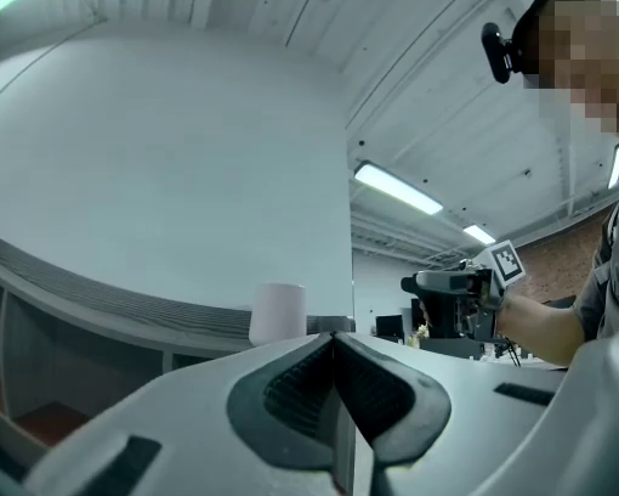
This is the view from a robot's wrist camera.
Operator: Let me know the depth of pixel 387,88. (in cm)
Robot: 108.9 cm
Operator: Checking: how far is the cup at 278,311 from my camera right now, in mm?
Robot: 252 mm
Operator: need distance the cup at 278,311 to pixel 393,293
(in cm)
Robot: 444.8 cm
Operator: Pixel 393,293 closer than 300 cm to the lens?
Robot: nope
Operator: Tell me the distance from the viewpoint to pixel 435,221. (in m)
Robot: 2.875 m
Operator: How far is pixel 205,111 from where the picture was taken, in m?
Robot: 0.460 m
